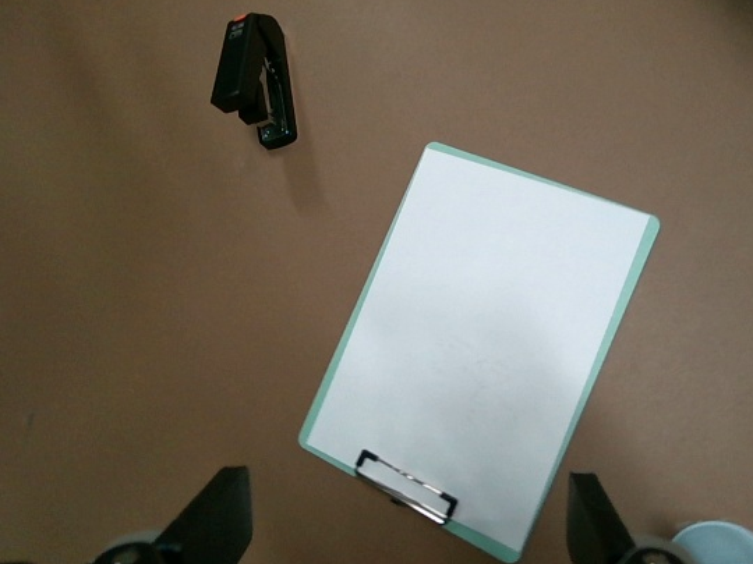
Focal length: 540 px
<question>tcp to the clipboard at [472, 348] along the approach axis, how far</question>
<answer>12.0 inches.</answer>
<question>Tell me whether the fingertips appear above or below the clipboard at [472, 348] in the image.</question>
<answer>Below.</answer>
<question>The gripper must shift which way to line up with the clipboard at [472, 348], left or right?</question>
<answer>Right.</answer>
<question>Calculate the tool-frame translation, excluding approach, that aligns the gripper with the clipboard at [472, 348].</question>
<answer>1.3 inches to the right, 1.1 inches down.</answer>
